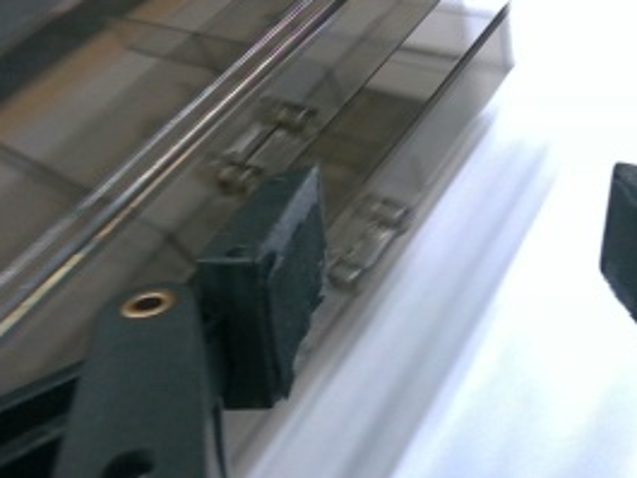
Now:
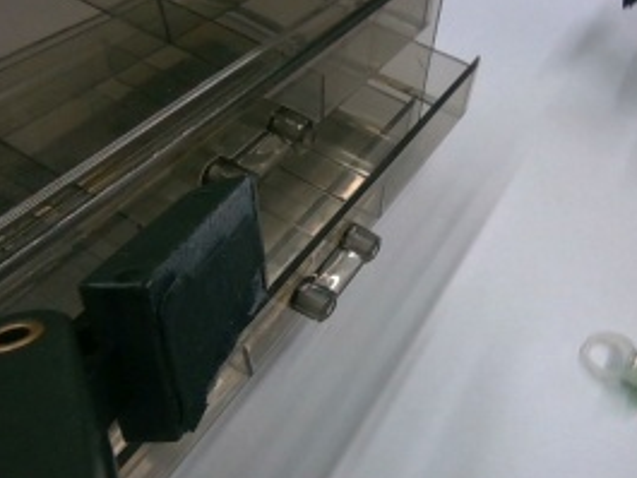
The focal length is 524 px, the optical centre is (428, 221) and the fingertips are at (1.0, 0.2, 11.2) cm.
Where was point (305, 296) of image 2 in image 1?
[335, 273]
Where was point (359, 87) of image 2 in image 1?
[384, 62]
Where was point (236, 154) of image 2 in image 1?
[248, 154]
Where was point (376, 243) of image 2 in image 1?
[405, 214]
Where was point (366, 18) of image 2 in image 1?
out of view
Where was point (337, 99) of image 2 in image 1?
[359, 79]
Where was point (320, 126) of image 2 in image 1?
[345, 110]
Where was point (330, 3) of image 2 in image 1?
out of view
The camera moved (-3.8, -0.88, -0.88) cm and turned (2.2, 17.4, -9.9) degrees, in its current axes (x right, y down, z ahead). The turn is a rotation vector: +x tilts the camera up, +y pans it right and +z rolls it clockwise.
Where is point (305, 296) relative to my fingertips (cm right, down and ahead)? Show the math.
Same point in image 1: (335, 273)
Lens distortion: small
Corrected for the turn = (335, 273) rotated by (-2.2, -17.4, 9.9) degrees = (145, 267)
Parallax in x = 145 - 305 = -160 px
Pixels from centre = 145 - 428 = -283 px
Depth = (focal length · move right - pixels from centre · move ahead) / parallax = (524 · (-3.8) - (-283) · (-0.88)) / (-160) = (-1991.2 - 249.04) / (-160) = -2240.24 / (-160) = 14.0 cm
Right of the camera = (x - centre x) · depth / focal length = (305 - 428) · 14.0 / 524 = -3.3 cm
Down from the camera = (y - centre y) · depth / focal length = (296 - 221) · 14.0 / 524 = 2.0 cm
From the fingertips = (right, down, depth) - fingertips = (-3.3, 2.0, 14.0) - (1.0, 0.2, 11.2) = (-4.3, 1.8, 2.8) cm
Would closing now pinch that exact spot? no
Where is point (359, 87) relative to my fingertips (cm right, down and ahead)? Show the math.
Same point in image 1: (384, 62)
Lens distortion: small
Corrected for the turn = (384, 62) rotated by (-2.2, -17.4, 9.9) degrees = (246, 54)
Parallax in x = 246 - 359 = -113 px
Pixels from centre = 246 - 428 = -182 px
Depth = (focal length · move right - pixels from centre · move ahead) / parallax = (524 · (-3.8) - (-182) · (-0.88)) / (-113) = (-1991.2 - 160.16) / (-113) = -2151.36 / (-113) = 19.0 cm
Right of the camera = (x - centre x) · depth / focal length = (359 - 428) · 19.0 / 524 = -2.5 cm
Down from the camera = (y - centre y) · depth / focal length = (87 - 221) · 19.0 / 524 = -4.9 cm
From the fingertips = (right, down, depth) - fingertips = (-2.5, -4.9, 19.0) - (1.0, 0.2, 11.2) = (-3.5, -5.1, 7.8) cm
Would closing now pinch that exact spot? no
